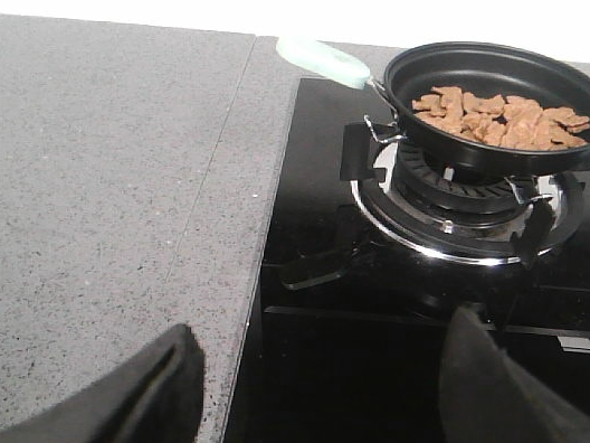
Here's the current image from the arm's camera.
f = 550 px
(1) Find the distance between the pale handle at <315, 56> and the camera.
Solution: 35.4cm.
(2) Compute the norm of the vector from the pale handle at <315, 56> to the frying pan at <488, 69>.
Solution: 17.6cm.
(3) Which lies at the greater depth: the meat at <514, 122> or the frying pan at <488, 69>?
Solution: The frying pan.
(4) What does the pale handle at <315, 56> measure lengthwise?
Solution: 6.4cm.
